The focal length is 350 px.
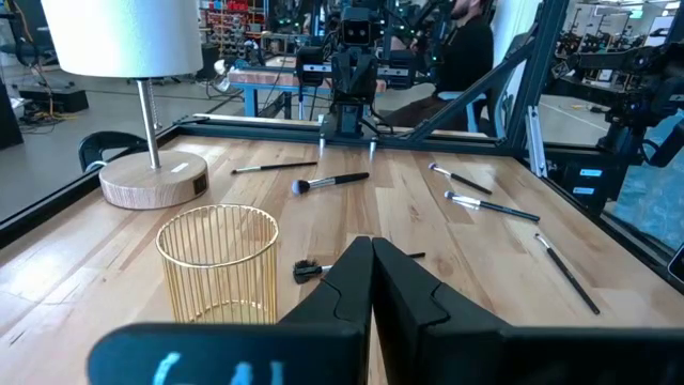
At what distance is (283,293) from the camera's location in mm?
326

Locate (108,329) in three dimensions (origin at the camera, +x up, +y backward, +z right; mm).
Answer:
(-107, -275, -190)

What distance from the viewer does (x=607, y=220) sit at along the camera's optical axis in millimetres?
491

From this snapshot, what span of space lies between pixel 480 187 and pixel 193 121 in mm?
629

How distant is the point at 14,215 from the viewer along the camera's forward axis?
403 millimetres

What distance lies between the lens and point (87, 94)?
422.8cm

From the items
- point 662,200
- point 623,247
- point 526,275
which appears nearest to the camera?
point 526,275

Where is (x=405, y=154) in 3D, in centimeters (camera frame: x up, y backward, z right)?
(8.5, -69.9, 12.3)

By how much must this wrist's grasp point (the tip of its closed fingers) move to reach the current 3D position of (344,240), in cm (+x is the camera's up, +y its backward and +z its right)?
(-3.3, -30.6, -1.0)

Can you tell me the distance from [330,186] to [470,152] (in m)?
0.353

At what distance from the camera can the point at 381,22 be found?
548 millimetres

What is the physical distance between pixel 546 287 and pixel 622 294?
0.077 meters

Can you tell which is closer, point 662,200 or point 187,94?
point 662,200

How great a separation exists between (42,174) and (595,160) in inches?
120.76

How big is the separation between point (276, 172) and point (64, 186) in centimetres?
29.6

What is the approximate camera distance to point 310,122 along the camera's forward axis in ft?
2.718

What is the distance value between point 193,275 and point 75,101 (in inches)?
169.13

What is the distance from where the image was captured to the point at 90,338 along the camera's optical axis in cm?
26.7

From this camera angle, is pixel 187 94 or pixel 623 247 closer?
pixel 623 247

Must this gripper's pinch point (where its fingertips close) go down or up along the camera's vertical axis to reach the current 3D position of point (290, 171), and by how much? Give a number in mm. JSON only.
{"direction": "up", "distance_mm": 62}

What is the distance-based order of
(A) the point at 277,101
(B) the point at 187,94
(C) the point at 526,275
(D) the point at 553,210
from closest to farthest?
(C) the point at 526,275 → (D) the point at 553,210 → (A) the point at 277,101 → (B) the point at 187,94

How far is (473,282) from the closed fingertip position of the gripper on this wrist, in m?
0.285

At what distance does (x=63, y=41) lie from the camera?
1.181 feet

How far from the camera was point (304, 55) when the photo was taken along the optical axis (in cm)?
54.9

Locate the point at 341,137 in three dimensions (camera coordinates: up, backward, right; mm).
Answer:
(124, -729, -7)

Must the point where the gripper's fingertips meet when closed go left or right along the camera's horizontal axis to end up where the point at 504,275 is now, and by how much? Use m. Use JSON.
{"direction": "right", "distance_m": 0.162}

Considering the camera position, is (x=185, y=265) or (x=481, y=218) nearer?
(x=185, y=265)
